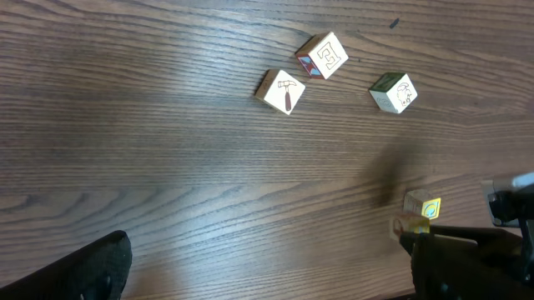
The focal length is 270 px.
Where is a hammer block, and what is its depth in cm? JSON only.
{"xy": [284, 90], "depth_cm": 23.8}
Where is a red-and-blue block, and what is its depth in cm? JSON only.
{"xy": [323, 55], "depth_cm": 24.0}
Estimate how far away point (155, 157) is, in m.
0.25
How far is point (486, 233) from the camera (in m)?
0.26
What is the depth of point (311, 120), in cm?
28.9
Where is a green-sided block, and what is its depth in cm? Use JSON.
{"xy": [392, 92], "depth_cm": 27.4}
